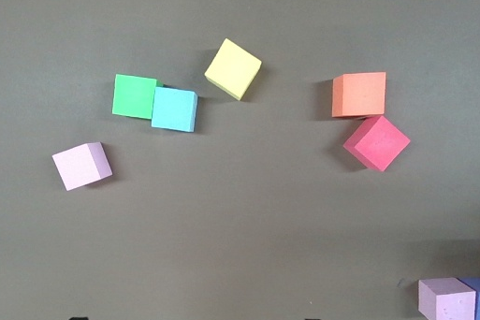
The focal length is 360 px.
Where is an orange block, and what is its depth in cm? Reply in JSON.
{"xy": [358, 92], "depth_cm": 53.1}
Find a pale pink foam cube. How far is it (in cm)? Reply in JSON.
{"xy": [81, 166], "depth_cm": 56.8}
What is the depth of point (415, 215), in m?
0.624
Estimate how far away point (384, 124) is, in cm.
53.9
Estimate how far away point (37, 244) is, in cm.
66.2
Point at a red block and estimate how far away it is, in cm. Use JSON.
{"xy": [377, 142], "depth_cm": 54.4}
